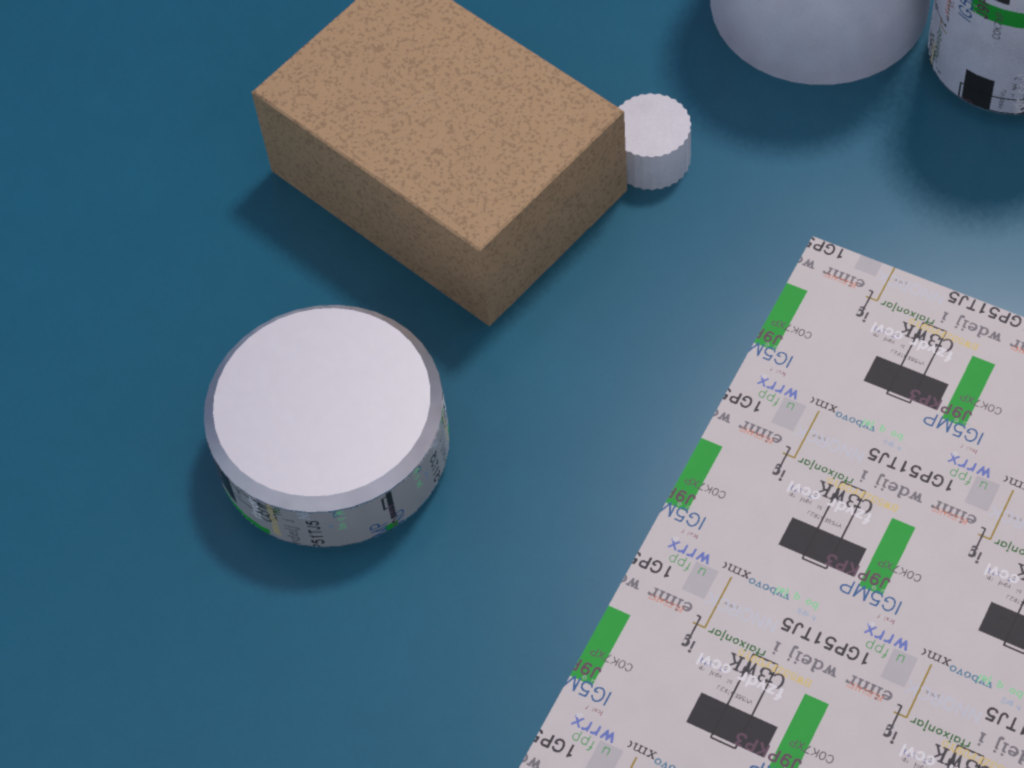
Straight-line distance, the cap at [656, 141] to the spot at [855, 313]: four inches.
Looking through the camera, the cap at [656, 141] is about thirty-four inches away.
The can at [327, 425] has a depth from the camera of thirty-one inches.
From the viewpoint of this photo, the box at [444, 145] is thirty-three inches away.
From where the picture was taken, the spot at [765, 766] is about thirty inches away.
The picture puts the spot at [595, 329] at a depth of thirty-three inches.
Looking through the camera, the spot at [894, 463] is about thirty-two inches away.
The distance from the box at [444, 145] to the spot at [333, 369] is four inches.
